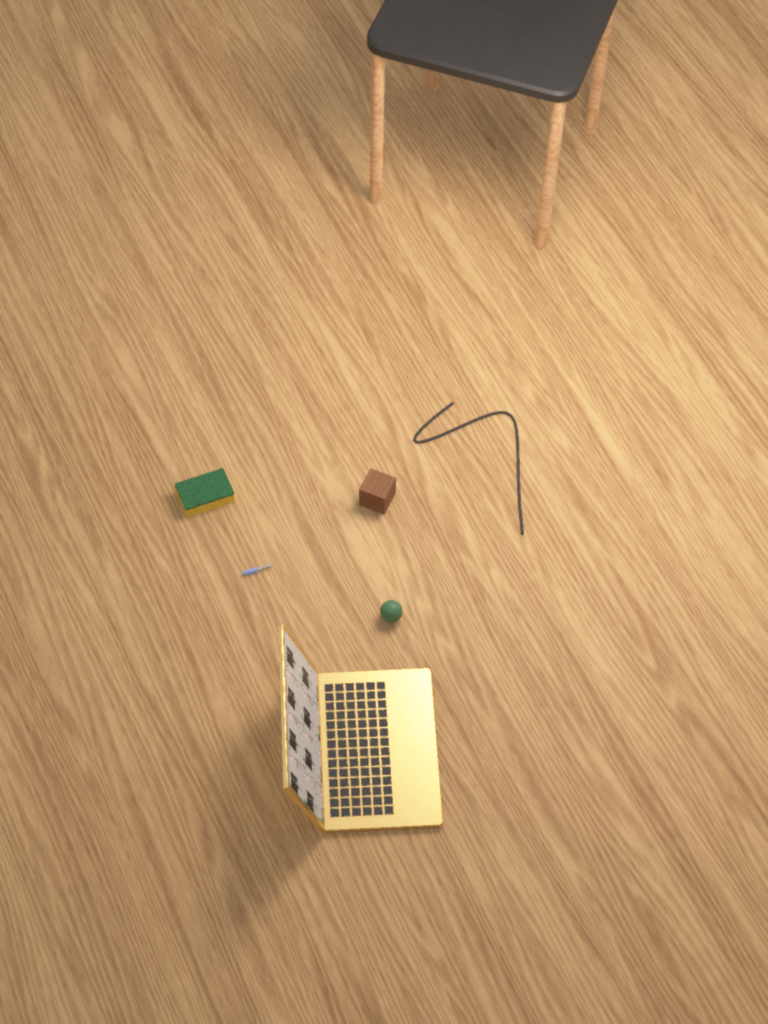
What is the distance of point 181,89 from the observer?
419.8cm

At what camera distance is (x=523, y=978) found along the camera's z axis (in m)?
3.05

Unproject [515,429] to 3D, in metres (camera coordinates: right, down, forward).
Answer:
(0.264, -0.166, 3.668)

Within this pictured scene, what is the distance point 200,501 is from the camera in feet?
11.58

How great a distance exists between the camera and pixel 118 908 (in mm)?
3104

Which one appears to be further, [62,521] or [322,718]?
[62,521]

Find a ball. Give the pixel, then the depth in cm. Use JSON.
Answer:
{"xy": [391, 611], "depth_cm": 339.0}

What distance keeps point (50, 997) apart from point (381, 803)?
0.65 metres

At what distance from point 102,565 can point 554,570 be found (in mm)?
863

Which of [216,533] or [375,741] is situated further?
[216,533]

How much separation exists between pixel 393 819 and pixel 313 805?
150 mm

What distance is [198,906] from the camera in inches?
122.38

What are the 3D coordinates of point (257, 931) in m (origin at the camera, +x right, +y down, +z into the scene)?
(-0.214, 0.708, 3.086)

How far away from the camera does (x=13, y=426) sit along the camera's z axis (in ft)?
12.01

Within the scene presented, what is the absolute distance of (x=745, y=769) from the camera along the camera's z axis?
326.6 centimetres

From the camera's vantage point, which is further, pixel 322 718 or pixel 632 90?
pixel 632 90

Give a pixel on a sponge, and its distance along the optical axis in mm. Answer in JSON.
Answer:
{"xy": [205, 492], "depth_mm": 3542}

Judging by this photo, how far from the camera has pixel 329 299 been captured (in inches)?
151.84

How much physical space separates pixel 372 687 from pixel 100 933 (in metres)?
0.65
